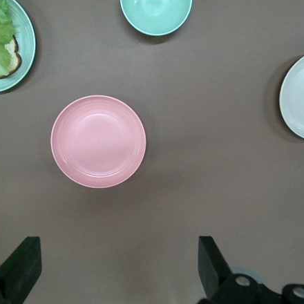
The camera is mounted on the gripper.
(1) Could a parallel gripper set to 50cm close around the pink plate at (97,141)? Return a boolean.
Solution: true
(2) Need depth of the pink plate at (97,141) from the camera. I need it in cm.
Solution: 58
